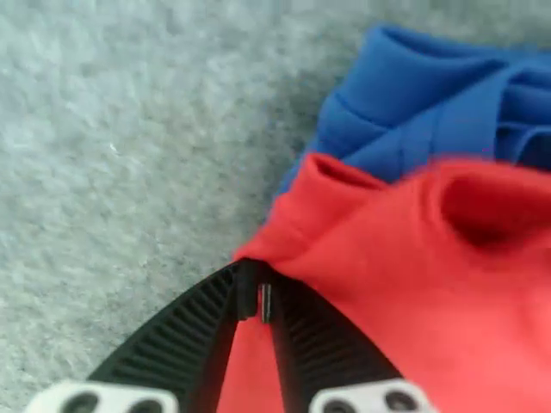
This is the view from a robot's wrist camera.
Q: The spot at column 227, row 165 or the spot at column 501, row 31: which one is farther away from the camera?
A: spot at column 227, row 165
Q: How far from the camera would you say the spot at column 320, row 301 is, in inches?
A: 4.3
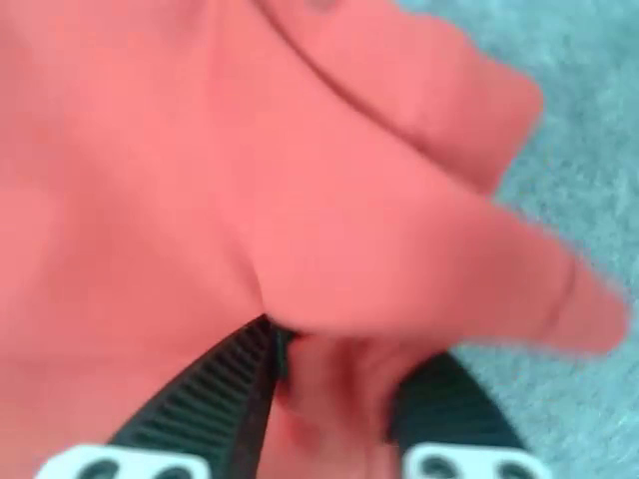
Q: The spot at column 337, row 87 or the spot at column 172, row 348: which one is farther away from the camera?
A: spot at column 172, row 348
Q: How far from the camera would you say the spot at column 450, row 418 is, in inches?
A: 3.4
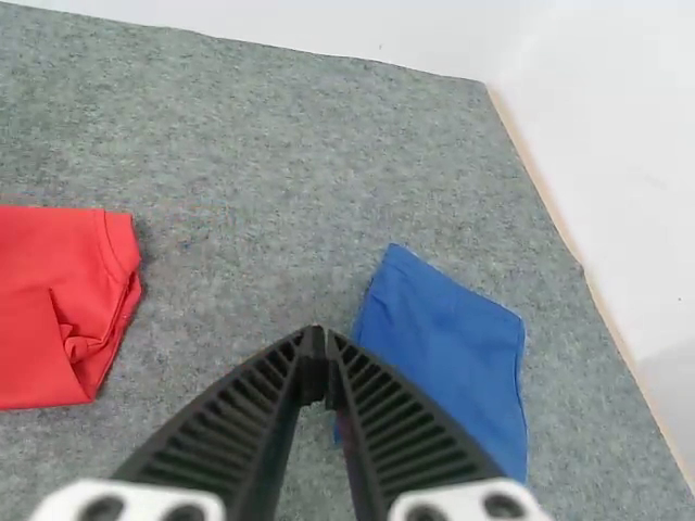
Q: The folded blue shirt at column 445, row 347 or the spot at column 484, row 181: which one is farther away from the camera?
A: spot at column 484, row 181
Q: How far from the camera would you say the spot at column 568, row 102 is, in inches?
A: 22.8
